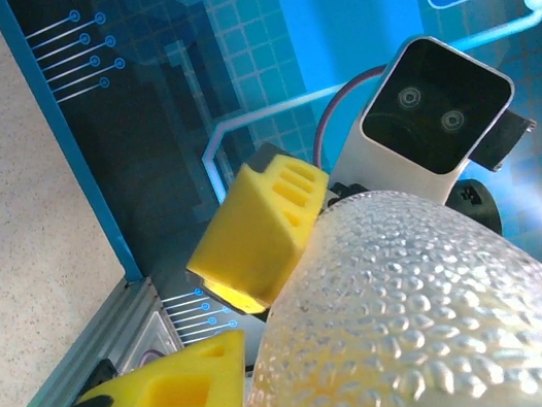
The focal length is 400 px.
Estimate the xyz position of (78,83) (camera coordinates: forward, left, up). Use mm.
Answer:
(667, 328, 204)

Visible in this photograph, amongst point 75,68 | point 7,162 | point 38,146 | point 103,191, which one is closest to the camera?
point 7,162

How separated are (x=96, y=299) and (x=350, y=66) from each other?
1.778 ft

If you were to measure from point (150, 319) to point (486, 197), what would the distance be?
2.185 feet

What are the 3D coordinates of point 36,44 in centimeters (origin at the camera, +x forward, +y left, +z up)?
(64.7, 39.2, 26.6)

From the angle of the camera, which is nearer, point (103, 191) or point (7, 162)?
point (7, 162)

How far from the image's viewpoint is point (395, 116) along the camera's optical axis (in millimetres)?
167

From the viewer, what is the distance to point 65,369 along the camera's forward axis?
1.693 feet

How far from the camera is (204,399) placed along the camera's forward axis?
0.067 metres

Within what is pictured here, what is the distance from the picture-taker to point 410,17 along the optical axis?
1.979 ft

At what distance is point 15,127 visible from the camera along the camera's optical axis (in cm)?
55.5

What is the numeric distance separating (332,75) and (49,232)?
48.9 cm

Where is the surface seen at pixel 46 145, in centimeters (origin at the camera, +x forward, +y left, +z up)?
(60.8, 35.1, 9.1)

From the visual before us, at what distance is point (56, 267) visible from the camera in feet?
1.810

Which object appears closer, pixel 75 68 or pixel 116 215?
pixel 75 68

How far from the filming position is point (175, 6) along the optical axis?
61.9 cm

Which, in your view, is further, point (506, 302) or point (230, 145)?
point (230, 145)

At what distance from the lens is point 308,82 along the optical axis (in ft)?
2.124

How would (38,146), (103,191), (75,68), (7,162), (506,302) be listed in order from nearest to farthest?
(506,302) → (7,162) → (38,146) → (75,68) → (103,191)

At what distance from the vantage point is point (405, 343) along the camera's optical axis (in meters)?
0.059

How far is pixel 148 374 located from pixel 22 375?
0.495 metres

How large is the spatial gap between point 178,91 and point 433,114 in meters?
0.568

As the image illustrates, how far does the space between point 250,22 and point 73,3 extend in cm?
28.7
